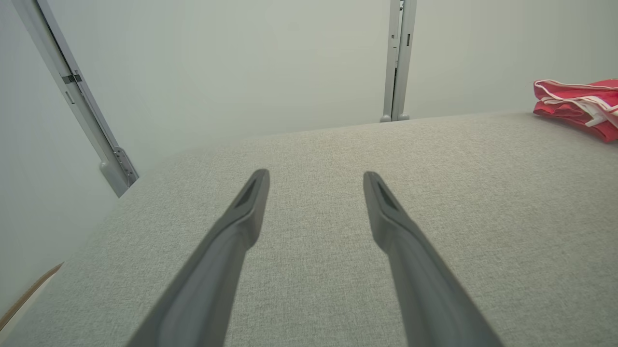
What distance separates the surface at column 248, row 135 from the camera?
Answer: Somewhere near 33.5 in.
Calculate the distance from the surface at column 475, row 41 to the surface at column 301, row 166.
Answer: Around 31.4 in.
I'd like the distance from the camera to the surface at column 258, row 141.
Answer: Estimated at 18.1 in.
